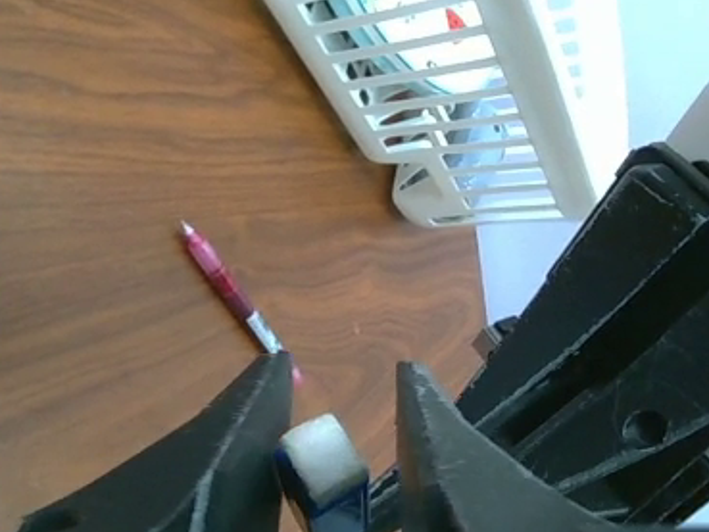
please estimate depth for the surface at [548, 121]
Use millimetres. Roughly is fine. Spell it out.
Four hundred twenty-six millimetres.
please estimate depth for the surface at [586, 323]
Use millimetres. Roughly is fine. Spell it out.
One hundred seventy-four millimetres.
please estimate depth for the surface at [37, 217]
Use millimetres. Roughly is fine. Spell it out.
Two hundred eighty-eight millimetres.
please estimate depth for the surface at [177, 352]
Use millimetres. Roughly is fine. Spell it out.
Three hundred fifty millimetres.
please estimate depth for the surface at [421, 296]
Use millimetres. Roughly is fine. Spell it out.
Six hundred eight millimetres.
